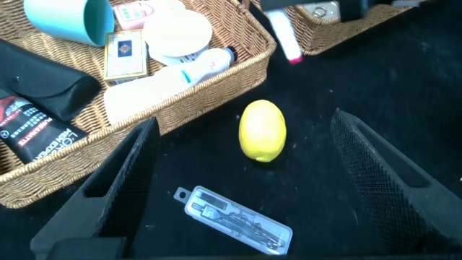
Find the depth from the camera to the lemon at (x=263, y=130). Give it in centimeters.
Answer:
approximately 27.8 cm
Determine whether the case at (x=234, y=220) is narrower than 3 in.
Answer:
yes
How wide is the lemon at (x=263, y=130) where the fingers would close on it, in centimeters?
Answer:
approximately 5.8 cm
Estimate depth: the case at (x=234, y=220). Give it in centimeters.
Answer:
approximately 27.0 cm
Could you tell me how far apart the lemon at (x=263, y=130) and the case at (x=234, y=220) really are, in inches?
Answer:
approximately 4.4 in
